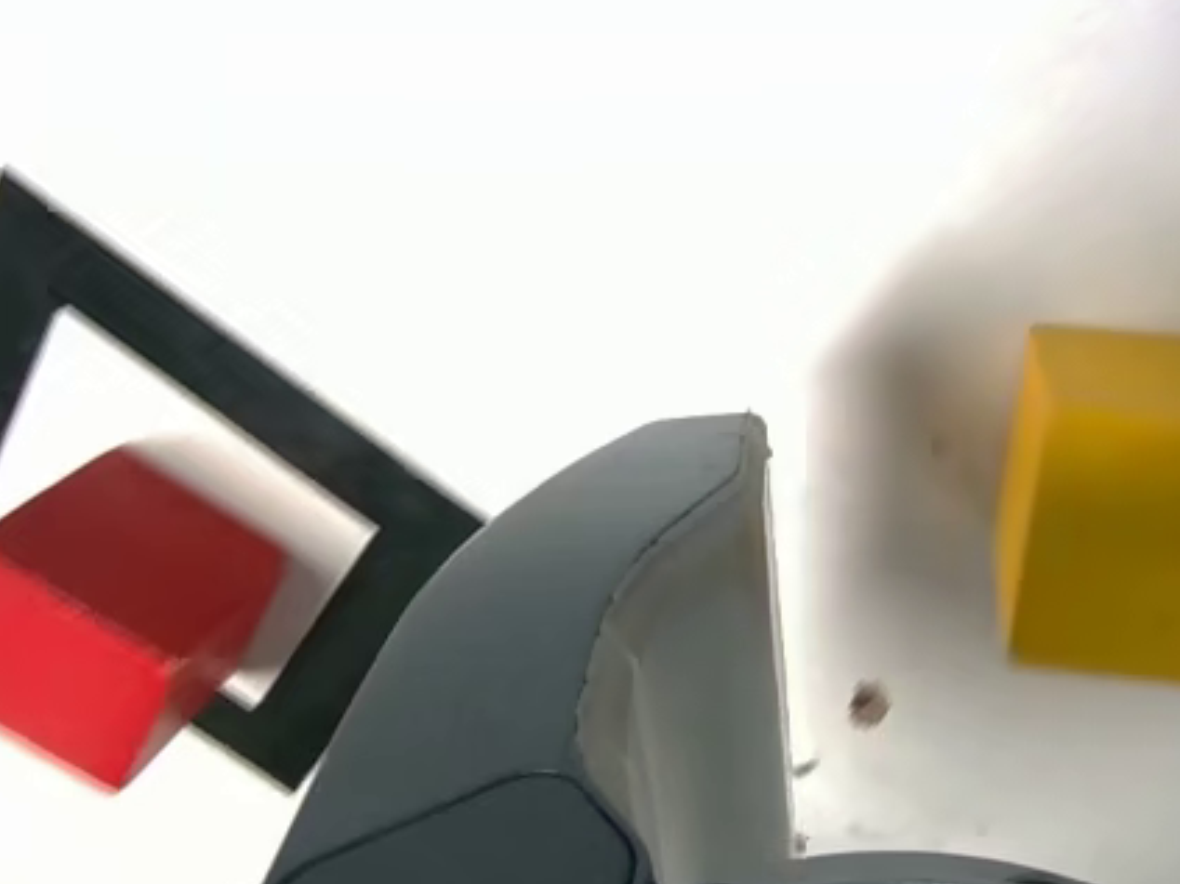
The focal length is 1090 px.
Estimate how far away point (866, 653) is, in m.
0.21
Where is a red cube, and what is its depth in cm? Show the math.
Location: (99, 614)
Edge pixels: (24, 739), (174, 481)
Span in the image = sqrt((174 - 24)**2 + (739 - 481)**2) = 298 px
True span ~ 5.4 cm
Distance = focal length * true span / span in the image = 1090 * 5.4 / 298 = 19.8 cm
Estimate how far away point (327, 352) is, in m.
0.20
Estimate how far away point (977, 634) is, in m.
0.20
